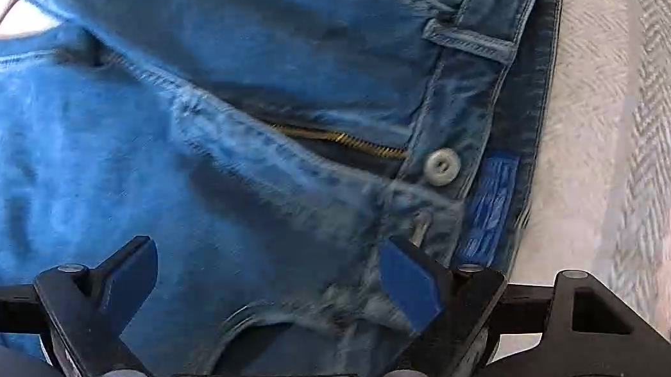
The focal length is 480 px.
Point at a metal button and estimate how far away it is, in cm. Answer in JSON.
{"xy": [442, 167], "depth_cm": 26.8}
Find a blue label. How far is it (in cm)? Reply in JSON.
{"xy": [488, 210], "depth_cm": 25.7}
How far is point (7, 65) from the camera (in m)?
0.412
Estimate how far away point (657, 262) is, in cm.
21.9
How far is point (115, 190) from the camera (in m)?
0.322
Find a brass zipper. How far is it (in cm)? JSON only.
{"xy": [385, 152], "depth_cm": 28.0}
